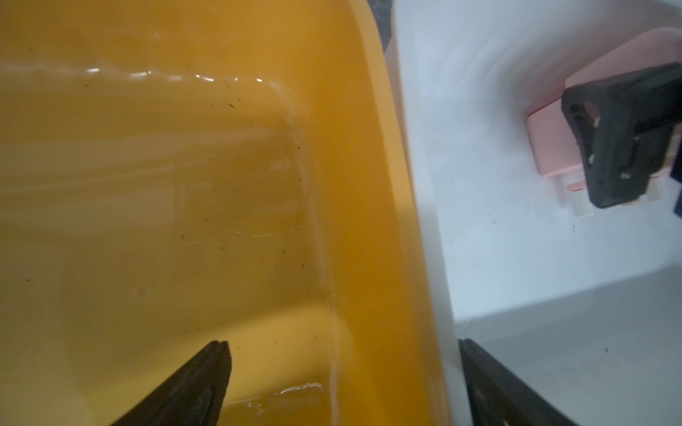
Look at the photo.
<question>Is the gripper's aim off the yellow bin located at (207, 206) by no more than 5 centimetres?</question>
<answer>No.</answer>
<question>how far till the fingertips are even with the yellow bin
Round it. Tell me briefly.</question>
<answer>Estimated 5 centimetres.</answer>
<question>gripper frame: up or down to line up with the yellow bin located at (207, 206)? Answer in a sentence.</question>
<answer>Move up.</answer>
